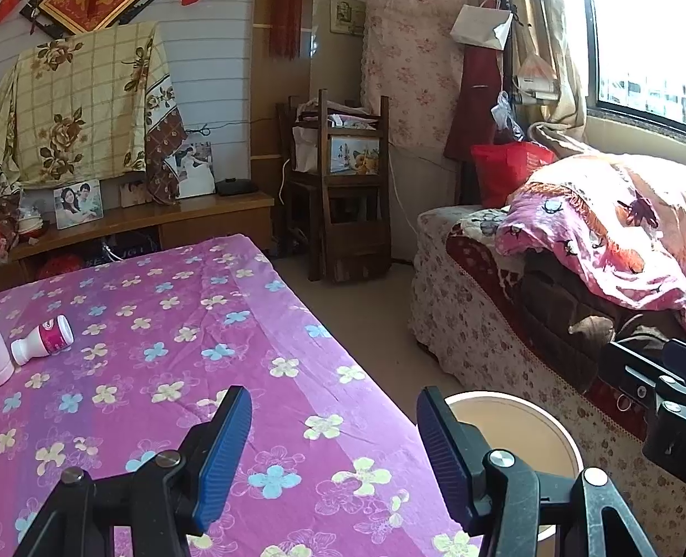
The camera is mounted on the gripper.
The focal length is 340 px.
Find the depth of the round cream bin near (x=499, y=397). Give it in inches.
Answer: Approximately 18.7 in.
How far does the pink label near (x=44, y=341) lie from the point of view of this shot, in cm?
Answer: Somewhere near 35.2 cm.
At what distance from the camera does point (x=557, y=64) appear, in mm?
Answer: Point (x=557, y=64) sits about 1113 mm away.
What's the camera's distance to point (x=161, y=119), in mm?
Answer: The depth is 1255 mm.
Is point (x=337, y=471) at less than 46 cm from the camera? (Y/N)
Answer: Y
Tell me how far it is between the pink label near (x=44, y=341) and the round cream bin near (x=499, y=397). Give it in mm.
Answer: roughly 707 mm
